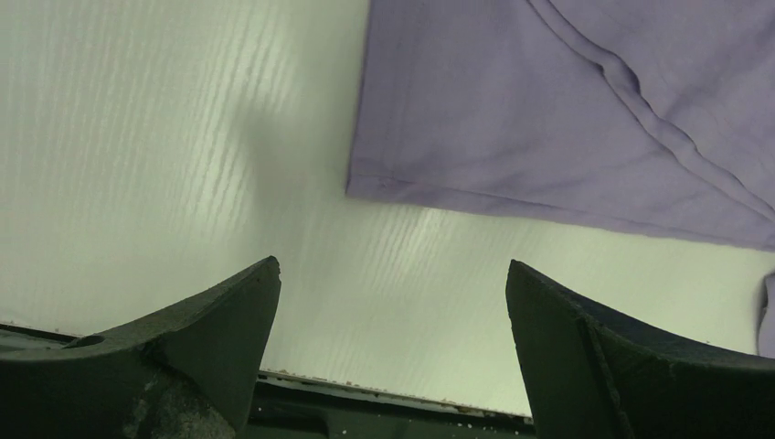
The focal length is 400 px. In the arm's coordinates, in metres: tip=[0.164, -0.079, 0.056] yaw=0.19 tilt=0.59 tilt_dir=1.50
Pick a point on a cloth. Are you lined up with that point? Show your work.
Cloth: at (525, 119)
Spot straight below the gripper: (373, 226)
Offset right in the picture ≈ 0.074 m
Offset up in the picture ≈ 0.052 m
Picture right, in the arm's axes = (cos(yaw), sin(yaw)) = (cos(0.19), sin(0.19)) = (0.982, 0.189)
Picture up, in the arm's axes = (-sin(yaw), cos(yaw)) = (-0.189, 0.982)
Move = offset right × picture right + offset up × picture up = 0.074 × (0.982, 0.189) + 0.052 × (-0.189, 0.982) = (0.063, 0.065) m
Goal = tip + move = (0.164, -0.079) + (0.063, 0.065) = (0.227, -0.014) m
Length of the move = √(0.063² + 0.065²) = 0.091 m
Lined up (within 0.02 m)? 0.091 ≥ 0.02, so no
